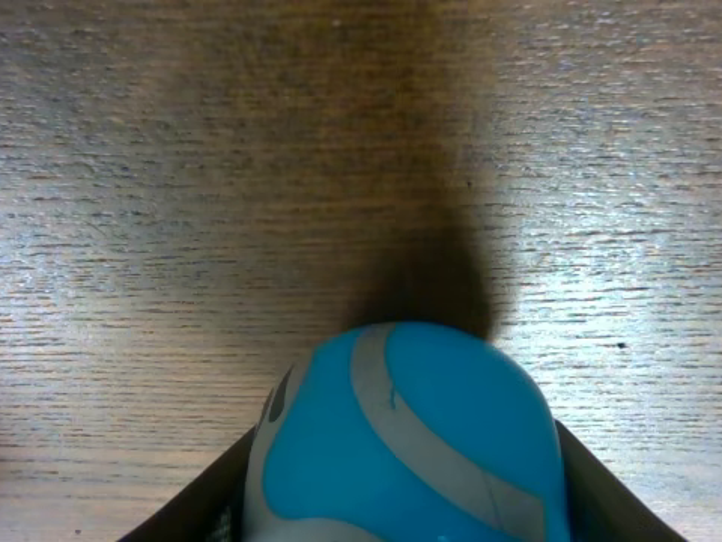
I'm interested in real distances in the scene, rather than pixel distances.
What is the direct line distance between the spot at pixel (x=414, y=44) and the spot at pixel (x=700, y=91)?
Answer: 1.8 inches.
What is the direct line distance between the spot at pixel (x=251, y=490) and the spot at pixel (x=157, y=38)?
Answer: 2.6 inches.
What is the direct line distance between the spot at pixel (x=286, y=71) and the spot at pixel (x=447, y=475)?
Answer: 2.5 inches.
What distance is the spot at pixel (x=447, y=475) from the camera at?
Answer: 2.6 inches.
Does the spot at pixel (x=251, y=490) sit beyond the 2 inches mark from the camera?
Answer: Yes.
depth of the spot at pixel (x=286, y=71)
Answer: 2.9 inches.
